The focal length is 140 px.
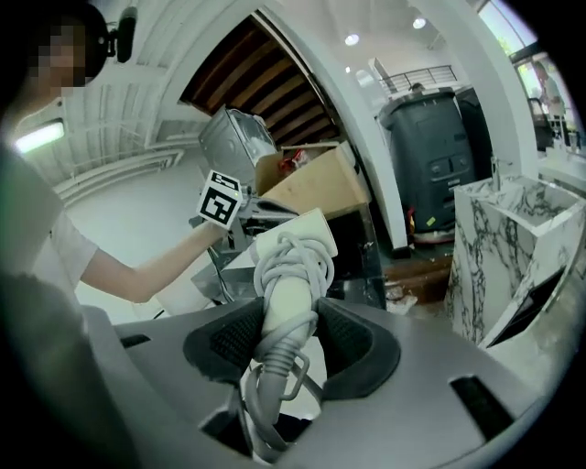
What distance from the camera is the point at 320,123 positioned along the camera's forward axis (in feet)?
6.217

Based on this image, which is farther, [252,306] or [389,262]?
[389,262]

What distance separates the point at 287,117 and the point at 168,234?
110.23 inches

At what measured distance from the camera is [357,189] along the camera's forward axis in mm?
631

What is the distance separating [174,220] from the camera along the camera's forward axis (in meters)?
2.086

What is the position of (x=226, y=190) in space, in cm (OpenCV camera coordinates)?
(-10.3, -6.6, 20.0)

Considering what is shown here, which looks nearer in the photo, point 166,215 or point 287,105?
point 287,105

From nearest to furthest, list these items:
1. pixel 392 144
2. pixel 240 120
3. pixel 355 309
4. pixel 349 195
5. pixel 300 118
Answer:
pixel 355 309 < pixel 349 195 < pixel 392 144 < pixel 240 120 < pixel 300 118

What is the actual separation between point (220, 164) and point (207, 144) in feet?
0.893

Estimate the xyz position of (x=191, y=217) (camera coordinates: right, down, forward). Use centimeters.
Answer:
(-198.1, -28.3, 236.5)

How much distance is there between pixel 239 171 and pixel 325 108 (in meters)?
1.694

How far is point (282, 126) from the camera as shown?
1950mm

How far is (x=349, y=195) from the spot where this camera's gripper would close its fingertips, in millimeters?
637

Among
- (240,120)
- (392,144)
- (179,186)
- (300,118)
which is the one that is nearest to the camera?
(392,144)

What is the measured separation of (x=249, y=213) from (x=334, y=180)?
500 mm

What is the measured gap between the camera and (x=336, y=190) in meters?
0.633

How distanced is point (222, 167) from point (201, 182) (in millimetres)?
2017

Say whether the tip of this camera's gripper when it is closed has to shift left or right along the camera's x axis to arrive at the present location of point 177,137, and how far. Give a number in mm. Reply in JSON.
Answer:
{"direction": "left", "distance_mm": 1779}

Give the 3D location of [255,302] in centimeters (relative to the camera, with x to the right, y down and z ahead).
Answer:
(-2.5, 4.7, 8.5)

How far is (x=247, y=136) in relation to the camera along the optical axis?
40.85 inches

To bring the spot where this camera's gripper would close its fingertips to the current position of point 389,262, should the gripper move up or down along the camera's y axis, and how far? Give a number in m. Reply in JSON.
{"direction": "down", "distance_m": 0.168}

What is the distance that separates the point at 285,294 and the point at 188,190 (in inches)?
127.03

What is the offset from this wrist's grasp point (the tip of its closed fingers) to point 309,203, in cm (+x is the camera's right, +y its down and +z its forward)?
(9.4, -20.3, 61.8)

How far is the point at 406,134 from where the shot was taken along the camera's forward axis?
0.595 meters

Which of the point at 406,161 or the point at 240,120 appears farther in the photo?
the point at 240,120

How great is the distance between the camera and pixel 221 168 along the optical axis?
117.2 cm

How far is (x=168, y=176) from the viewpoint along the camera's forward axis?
2.047 m
